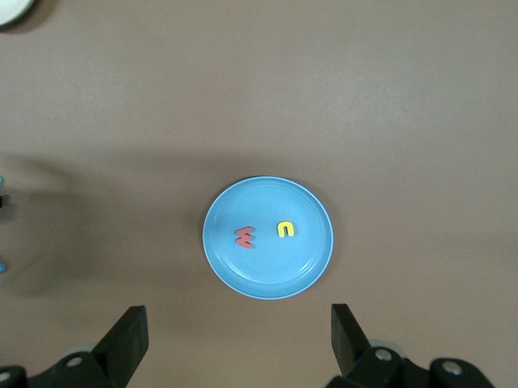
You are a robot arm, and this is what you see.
[request] How much lateral travel brings the tool tip in line with the blue plate at (x=271, y=276)?
[reply] right by 31 mm
[request] If we only count the gripper's forward direction, how far is the blue plate at (x=271, y=276) from the fingertips?
[reply] 329 mm
